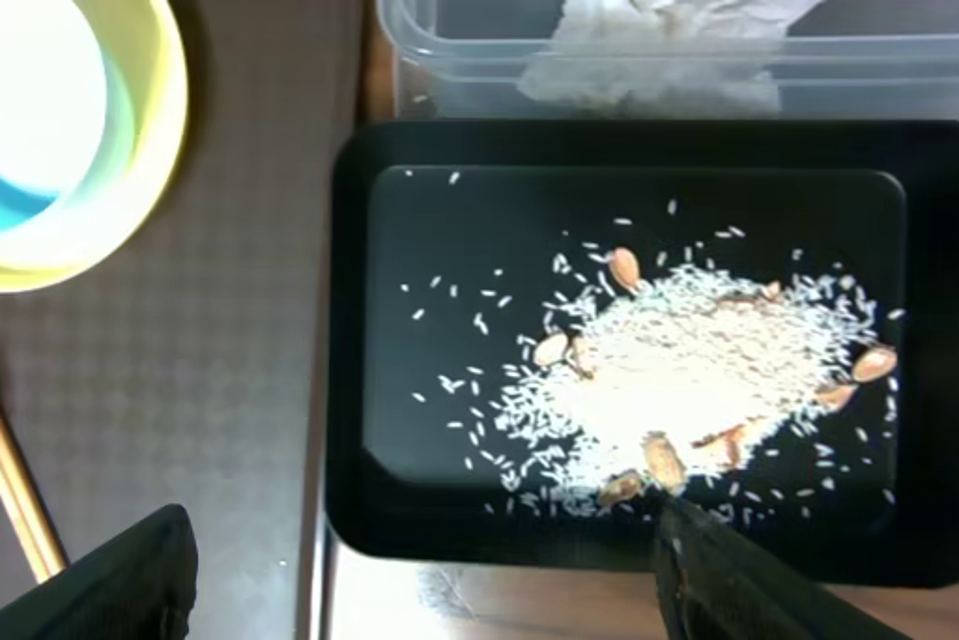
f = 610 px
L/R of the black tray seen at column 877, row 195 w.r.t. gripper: Right.
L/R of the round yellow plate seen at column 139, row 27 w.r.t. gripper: Left.
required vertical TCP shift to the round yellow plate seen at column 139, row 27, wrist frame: Up: 9 cm.
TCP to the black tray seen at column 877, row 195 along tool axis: 21 cm.
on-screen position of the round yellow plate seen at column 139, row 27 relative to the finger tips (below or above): Above.
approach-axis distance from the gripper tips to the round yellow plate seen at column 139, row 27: 25 cm.
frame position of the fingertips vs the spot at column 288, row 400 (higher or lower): Lower.
